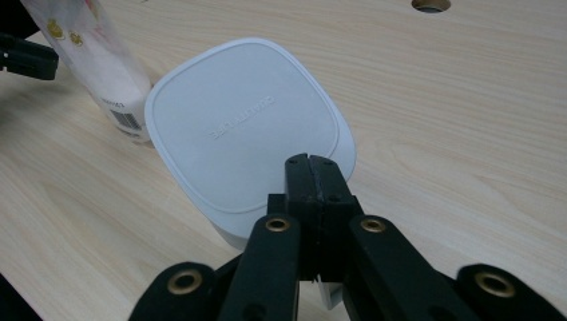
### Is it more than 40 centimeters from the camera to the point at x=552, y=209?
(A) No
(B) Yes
A

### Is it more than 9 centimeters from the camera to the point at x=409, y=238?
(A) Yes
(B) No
A

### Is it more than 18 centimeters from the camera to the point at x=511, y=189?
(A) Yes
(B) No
A

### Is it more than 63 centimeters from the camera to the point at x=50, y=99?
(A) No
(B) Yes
A

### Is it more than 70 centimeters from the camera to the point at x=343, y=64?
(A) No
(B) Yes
A

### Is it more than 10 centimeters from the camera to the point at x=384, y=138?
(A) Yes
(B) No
A

